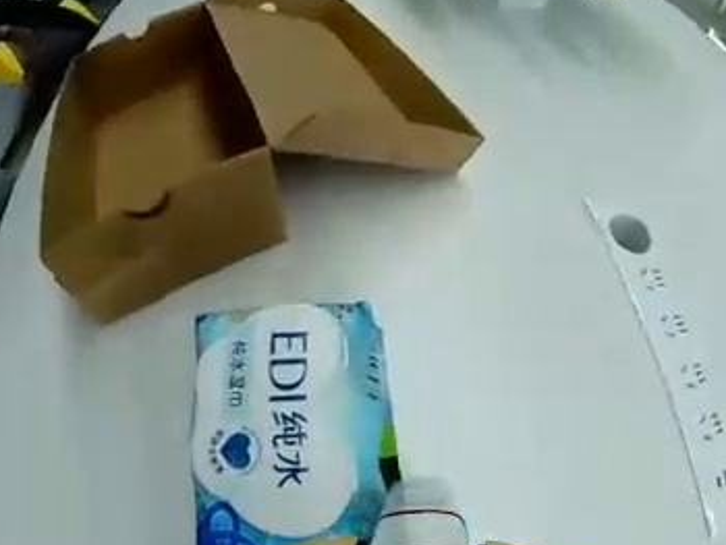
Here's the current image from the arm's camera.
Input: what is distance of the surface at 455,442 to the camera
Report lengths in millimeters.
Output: ~238 mm.
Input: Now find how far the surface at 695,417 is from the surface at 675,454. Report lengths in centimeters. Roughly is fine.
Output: ~4 cm.
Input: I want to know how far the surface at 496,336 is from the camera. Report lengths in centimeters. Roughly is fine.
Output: ~27 cm.
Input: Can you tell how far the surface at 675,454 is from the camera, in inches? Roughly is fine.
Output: ~9 in.
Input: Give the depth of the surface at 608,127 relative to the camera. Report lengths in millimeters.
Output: ~399 mm.
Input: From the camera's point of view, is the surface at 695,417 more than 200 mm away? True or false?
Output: True.
